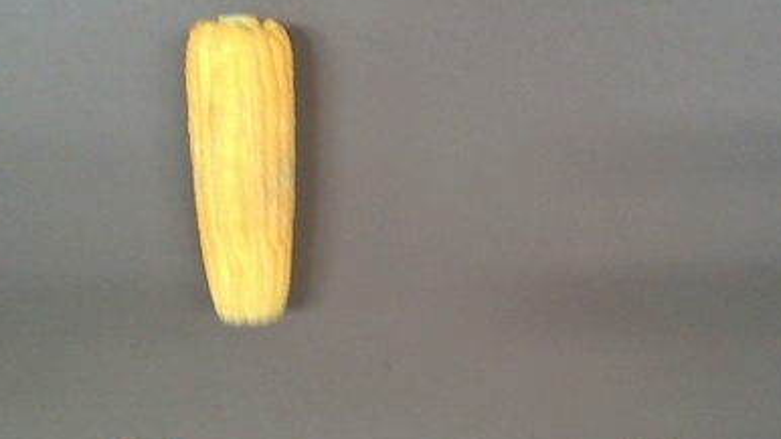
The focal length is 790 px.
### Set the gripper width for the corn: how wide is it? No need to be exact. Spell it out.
Forty-nine millimetres.

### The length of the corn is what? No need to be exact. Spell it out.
One hundred fifty-four millimetres.

